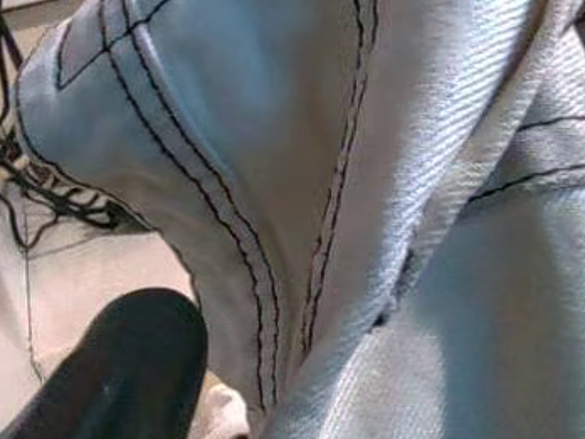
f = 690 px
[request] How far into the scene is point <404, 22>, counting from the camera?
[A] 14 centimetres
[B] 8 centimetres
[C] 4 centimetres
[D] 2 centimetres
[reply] [B]
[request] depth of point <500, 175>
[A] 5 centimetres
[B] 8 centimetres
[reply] [B]
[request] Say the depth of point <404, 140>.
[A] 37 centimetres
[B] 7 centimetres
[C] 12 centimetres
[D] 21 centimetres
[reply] [B]
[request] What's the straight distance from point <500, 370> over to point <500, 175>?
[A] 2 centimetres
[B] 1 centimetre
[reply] [A]
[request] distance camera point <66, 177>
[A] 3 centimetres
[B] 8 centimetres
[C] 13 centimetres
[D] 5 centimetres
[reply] [C]
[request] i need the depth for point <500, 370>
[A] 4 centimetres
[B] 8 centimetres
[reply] [B]
